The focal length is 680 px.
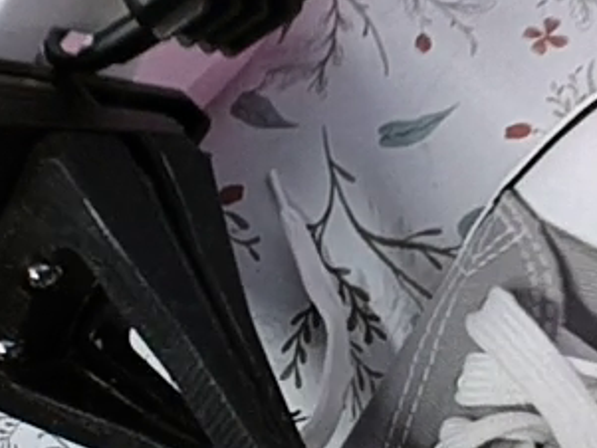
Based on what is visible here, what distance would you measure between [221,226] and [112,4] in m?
0.054

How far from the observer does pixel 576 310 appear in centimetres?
12.8

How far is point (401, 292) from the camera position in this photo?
19.4 centimetres

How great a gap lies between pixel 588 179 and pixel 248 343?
8.0 centimetres

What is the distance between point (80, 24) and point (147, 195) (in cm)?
4.2

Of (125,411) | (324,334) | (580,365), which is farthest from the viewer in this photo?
(324,334)

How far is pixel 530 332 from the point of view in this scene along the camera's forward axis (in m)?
0.114

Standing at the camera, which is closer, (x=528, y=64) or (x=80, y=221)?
(x=80, y=221)

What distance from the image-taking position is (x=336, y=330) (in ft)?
0.654

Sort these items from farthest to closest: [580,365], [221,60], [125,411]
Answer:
1. [221,60]
2. [125,411]
3. [580,365]

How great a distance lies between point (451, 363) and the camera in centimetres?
13.6

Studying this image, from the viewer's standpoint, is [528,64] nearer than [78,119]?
No

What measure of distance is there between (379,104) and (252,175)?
0.050 metres

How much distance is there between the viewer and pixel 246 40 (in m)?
0.137

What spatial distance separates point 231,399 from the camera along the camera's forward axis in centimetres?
12.0

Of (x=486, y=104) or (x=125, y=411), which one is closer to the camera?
(x=125, y=411)

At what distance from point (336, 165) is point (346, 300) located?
0.151 feet

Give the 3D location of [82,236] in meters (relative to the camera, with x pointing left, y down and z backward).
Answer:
(0.039, 0.002, -0.119)

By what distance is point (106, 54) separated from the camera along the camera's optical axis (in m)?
0.137

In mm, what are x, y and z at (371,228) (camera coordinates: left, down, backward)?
(-22, 2, -206)

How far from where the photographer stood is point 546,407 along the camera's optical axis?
0.109 m

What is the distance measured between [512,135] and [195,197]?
0.337ft

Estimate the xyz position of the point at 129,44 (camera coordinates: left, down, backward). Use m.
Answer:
(0.035, -0.037, -0.135)
